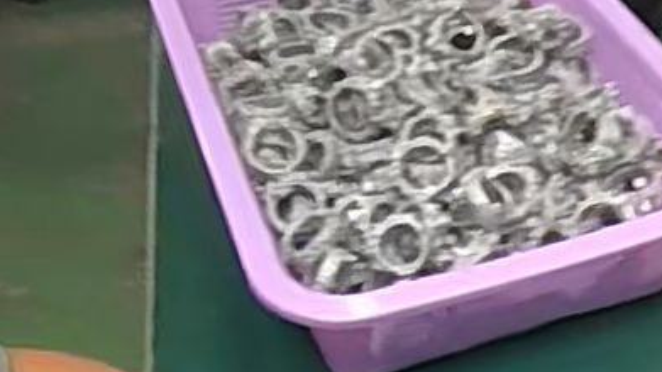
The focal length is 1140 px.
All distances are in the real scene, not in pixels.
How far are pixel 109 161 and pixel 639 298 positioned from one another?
1410mm

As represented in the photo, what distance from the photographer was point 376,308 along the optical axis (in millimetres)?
429

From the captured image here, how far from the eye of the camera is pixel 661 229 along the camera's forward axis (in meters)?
0.447

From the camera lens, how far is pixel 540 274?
0.443 metres

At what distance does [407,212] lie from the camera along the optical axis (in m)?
0.482

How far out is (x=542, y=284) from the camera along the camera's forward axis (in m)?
0.459

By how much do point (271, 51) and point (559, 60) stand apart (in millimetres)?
147

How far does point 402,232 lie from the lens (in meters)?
0.468

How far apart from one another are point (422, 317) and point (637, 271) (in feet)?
0.337

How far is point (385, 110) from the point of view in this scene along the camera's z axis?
0.529 meters

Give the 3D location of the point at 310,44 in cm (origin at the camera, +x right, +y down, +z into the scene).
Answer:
(-1.0, -7.2, 58.0)

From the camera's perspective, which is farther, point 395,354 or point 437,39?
point 437,39

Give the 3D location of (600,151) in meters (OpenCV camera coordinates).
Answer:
(0.120, -0.015, 0.500)

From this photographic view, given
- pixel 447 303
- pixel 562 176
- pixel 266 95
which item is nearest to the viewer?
pixel 447 303

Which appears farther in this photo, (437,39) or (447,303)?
(437,39)

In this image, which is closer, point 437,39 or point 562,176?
point 562,176

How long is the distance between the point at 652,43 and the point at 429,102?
124 millimetres

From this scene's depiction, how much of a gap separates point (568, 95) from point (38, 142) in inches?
60.43

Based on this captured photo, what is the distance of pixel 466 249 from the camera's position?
0.457m

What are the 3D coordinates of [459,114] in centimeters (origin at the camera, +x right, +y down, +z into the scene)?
(6.0, -3.3, 52.6)

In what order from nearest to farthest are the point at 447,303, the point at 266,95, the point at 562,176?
the point at 447,303 → the point at 562,176 → the point at 266,95

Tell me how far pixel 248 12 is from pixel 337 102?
3.55 inches

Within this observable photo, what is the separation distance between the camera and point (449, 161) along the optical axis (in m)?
0.502
